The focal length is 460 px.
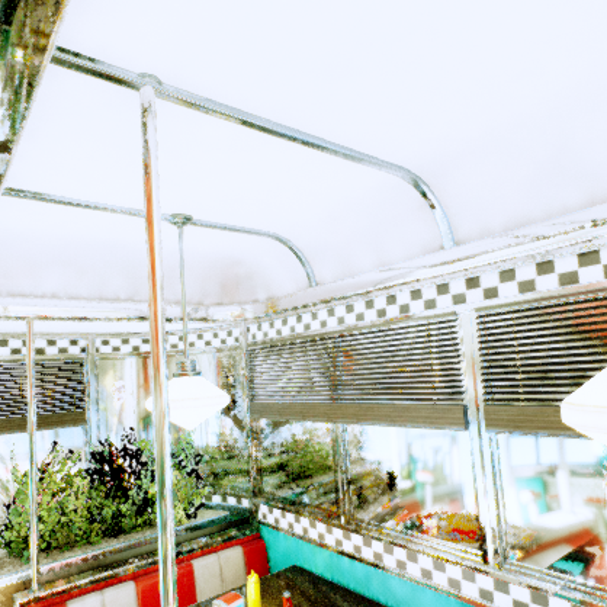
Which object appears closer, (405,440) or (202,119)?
(202,119)

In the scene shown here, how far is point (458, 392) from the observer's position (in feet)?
7.39

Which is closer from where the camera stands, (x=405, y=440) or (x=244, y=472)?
(x=405, y=440)

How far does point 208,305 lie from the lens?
11.2 feet

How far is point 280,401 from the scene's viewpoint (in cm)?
345

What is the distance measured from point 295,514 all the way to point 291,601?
68cm

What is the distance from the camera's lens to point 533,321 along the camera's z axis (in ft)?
6.57

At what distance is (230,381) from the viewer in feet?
13.0

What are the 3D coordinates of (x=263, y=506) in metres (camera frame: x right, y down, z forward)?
(-0.31, 1.59, 3.50)

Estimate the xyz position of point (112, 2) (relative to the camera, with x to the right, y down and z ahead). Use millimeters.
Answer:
(-428, -667, 1090)

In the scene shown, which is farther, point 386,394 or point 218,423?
point 218,423

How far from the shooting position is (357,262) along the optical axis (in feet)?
8.85

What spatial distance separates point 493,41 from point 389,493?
2.21m

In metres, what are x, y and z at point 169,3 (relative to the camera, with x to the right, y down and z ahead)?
(-0.31, -0.67, 1.11)

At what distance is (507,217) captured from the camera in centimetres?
203

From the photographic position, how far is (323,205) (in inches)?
96.3

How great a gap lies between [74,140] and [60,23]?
2.26 feet

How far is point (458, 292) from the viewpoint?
230 cm

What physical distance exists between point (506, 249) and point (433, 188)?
0.42m

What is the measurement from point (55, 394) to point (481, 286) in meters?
3.34

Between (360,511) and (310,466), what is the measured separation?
0.51 metres

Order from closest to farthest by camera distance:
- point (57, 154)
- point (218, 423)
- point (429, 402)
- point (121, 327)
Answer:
point (57, 154) → point (429, 402) → point (121, 327) → point (218, 423)

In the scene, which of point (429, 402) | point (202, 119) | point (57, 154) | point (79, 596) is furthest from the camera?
point (79, 596)
